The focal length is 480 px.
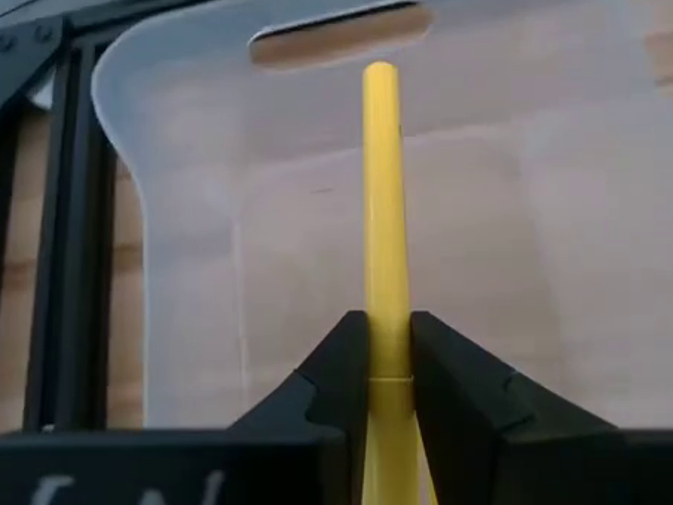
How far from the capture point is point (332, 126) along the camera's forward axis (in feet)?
0.664

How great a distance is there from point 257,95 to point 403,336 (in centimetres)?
15.3

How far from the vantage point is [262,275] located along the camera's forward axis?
0.190 meters

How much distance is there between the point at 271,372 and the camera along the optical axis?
0.584 ft

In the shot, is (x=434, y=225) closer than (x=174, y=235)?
Yes

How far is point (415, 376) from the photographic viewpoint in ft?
0.315

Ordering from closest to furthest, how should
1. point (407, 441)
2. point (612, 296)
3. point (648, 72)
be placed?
point (407, 441), point (612, 296), point (648, 72)

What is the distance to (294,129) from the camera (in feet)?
0.675

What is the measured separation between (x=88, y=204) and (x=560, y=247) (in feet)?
0.608

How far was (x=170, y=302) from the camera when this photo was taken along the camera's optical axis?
195mm

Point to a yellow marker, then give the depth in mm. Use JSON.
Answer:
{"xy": [382, 192], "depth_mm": 108}

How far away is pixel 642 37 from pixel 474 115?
7.3 centimetres

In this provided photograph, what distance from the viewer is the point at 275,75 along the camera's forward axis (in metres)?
0.216

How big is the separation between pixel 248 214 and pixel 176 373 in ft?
0.224

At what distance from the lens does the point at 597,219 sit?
17.0 cm

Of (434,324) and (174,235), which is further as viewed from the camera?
(174,235)

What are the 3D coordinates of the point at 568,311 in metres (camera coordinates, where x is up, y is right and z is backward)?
(-0.020, 0.080, -0.163)

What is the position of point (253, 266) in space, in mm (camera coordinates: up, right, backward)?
(-6, -33, -192)
